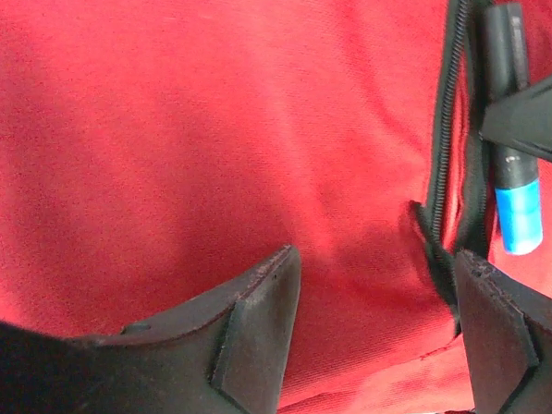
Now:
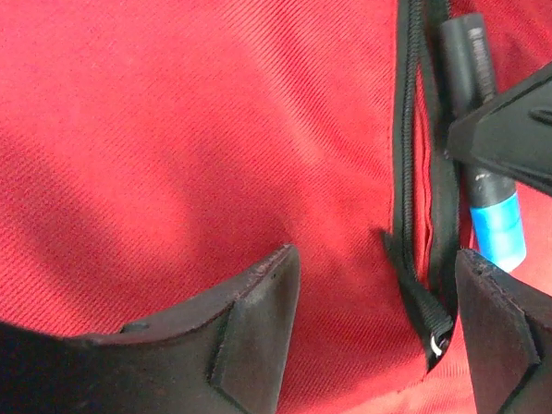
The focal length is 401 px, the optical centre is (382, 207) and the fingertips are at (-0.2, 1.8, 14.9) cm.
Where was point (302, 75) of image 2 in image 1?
[359, 47]
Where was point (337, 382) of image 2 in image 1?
[357, 349]
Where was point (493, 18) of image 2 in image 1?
[527, 10]
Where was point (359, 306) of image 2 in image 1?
[382, 277]
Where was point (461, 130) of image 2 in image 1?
[498, 113]
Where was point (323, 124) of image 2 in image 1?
[374, 97]
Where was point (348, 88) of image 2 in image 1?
[399, 63]
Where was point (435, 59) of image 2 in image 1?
[476, 44]
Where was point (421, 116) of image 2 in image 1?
[461, 97]
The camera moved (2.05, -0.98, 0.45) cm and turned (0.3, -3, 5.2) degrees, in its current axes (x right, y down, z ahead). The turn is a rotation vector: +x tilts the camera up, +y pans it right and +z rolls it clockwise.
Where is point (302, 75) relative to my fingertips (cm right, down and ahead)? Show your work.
Same point in image 1: (359, 47)
Lens distortion: small
With the camera's turn undone = (359, 47) rotated by (-0.3, 3, -5.2) degrees = (366, 52)
Shift in x = 366 - 302 = 64 px
Pixels from centre = 366 - 382 = -16 px
Depth = (focal length * move right - pixels from centre * move ahead) / shift = (401 * 2.05 - (-16) * 0.45) / 64 = (822.05 - (-7.2)) / 64 = 829.25 / 64 = 13.0 cm
Right of the camera = (x - centre x) * depth / focal length = (302 - 382) * 13.0 / 401 = -2.6 cm
Down from the camera = (y - centre y) * depth / focal length = (75 - 207) * 13.0 / 401 = -4.3 cm
Offset = (right, down, depth) - fingertips = (-2.6, -4.3, 13.0) - (-0.2, 1.8, 14.9) = (-2.4, -6.1, -1.9) cm
Between the fingers? no
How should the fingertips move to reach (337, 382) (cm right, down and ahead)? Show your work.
Same point in image 1: (357, 349)
Lens distortion: small
With the camera's turn undone = (357, 349) rotated by (-0.3, 3, -5.2) degrees = (391, 352)
Shift in x = 391 - 337 = 54 px
Pixels from centre = 391 - 382 = 9 px
Depth = (focal length * move right - pixels from centre * move ahead) / shift = (401 * 2.05 - 9 * 0.45) / 54 = (822.05 - 4.05) / 54 = 818 / 54 = 15.1 cm
Right of the camera = (x - centre x) * depth / focal length = (337 - 382) * 15.1 / 401 = -1.7 cm
Down from the camera = (y - centre y) * depth / focal length = (382 - 207) * 15.1 / 401 = 6.6 cm
Offset = (right, down, depth) - fingertips = (-1.7, 6.6, 15.1) - (-0.2, 1.8, 14.9) = (-1.5, 4.8, 0.2) cm
Between the fingers? no
